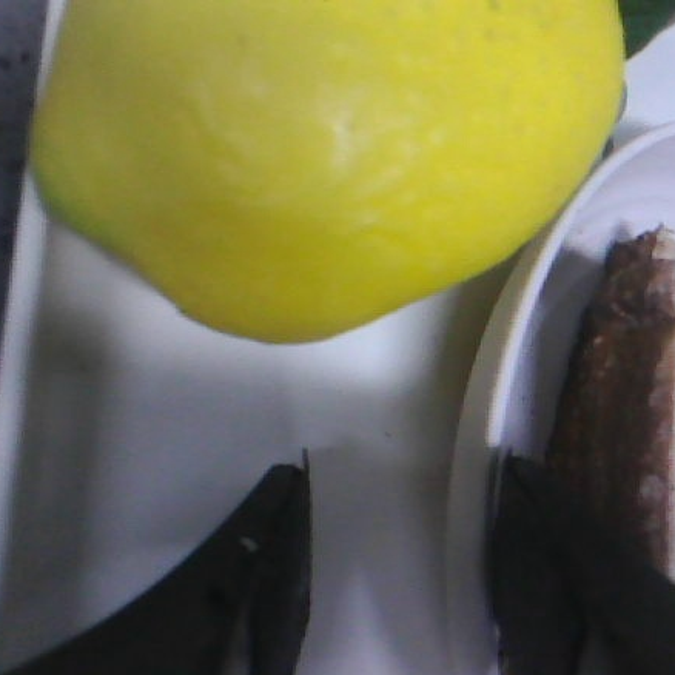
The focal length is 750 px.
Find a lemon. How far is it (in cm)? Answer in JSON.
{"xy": [302, 165], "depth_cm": 8.8}
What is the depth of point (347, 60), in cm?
8.6
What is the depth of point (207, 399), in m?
0.13
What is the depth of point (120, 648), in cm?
6.8
